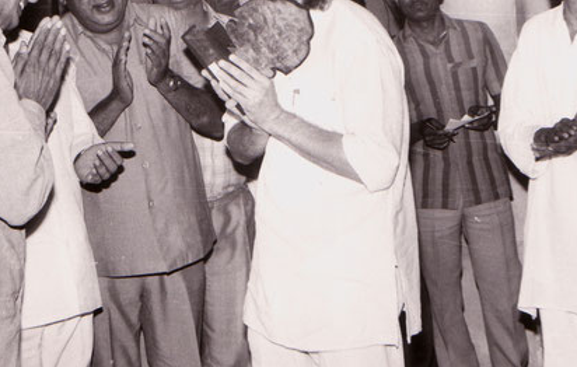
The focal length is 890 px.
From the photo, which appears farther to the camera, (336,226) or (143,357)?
(143,357)

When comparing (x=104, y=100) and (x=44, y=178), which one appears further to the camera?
(x=104, y=100)

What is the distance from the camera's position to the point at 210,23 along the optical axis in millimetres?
3841

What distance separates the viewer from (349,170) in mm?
2235

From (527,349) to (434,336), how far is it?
1.37ft

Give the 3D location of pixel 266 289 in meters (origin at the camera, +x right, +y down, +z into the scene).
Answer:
(-0.06, 0.28, 2.41)

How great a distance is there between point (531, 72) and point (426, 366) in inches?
83.0

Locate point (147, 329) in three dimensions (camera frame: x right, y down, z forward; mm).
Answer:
(-546, 567, 3470)

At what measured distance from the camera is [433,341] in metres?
4.60

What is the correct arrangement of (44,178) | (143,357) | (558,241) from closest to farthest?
(44,178) < (558,241) < (143,357)

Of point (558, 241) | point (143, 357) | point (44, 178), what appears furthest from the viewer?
point (143, 357)

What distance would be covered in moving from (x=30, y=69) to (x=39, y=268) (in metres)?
0.72

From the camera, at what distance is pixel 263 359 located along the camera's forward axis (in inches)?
96.0

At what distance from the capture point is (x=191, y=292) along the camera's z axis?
350 cm

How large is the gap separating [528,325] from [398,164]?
2178mm

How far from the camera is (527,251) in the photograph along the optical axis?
3.27m

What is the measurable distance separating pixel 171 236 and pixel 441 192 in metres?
1.33

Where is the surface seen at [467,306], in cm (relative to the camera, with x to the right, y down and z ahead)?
(88, 60, 444)

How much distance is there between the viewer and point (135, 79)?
3385mm

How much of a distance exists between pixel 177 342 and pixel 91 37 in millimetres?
1234

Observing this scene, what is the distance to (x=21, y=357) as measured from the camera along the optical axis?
276 centimetres

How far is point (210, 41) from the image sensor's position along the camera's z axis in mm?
2301

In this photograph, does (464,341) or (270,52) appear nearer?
(270,52)
